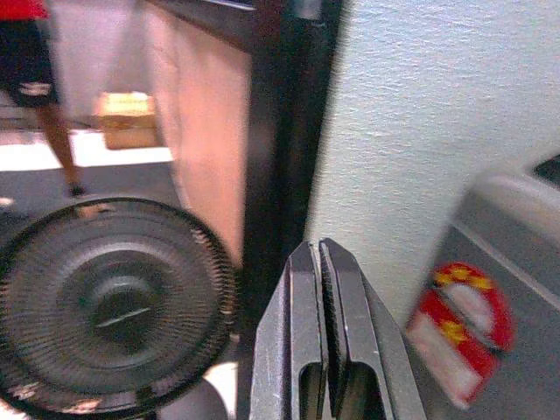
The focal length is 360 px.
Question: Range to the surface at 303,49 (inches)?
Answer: 11.4 in

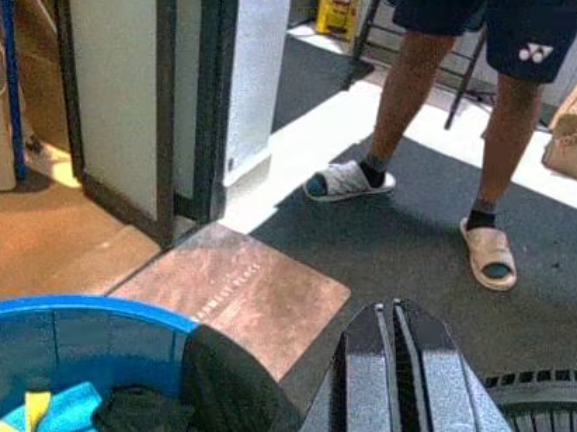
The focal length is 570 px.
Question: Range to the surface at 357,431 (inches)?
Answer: 2.9 in

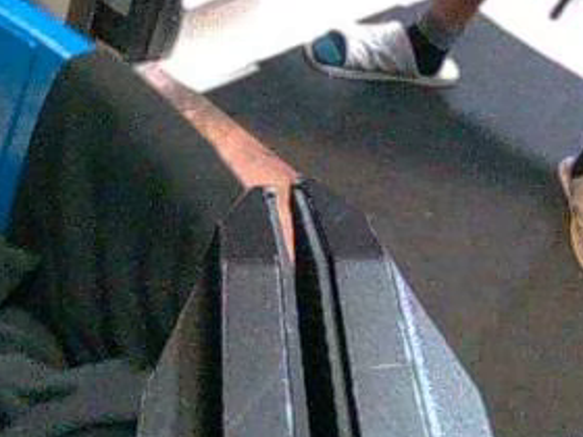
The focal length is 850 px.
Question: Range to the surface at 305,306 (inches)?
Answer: 3.6 in

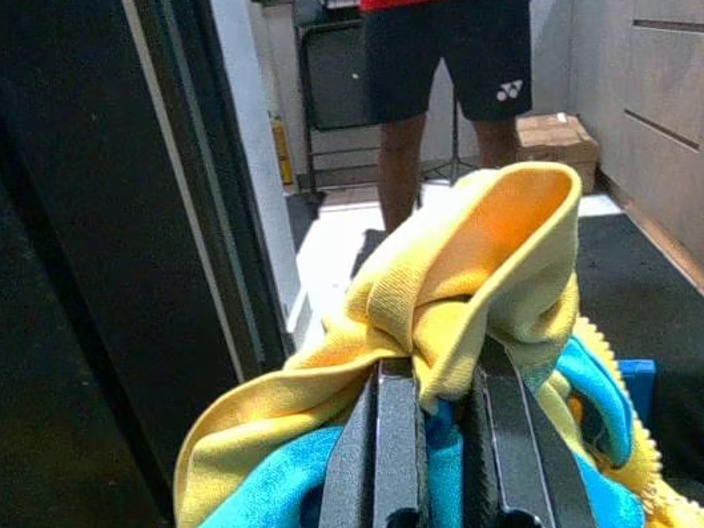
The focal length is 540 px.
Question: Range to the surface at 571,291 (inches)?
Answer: 3.9 in

